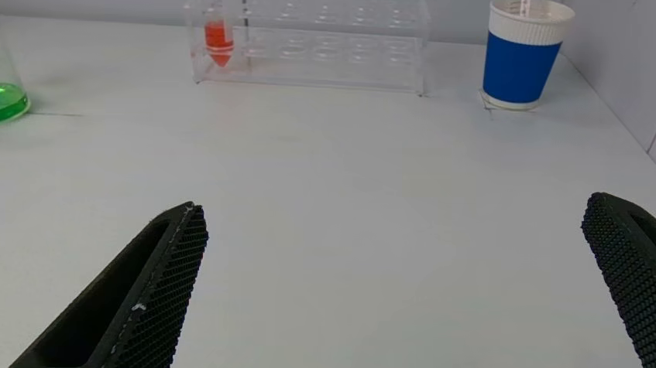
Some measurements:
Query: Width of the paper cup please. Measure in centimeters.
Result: Around 6.3 cm, I'd say.
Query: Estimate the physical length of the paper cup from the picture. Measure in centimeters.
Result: I'd say 10.7 cm.
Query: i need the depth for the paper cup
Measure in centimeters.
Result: Somewhere near 45.0 cm.
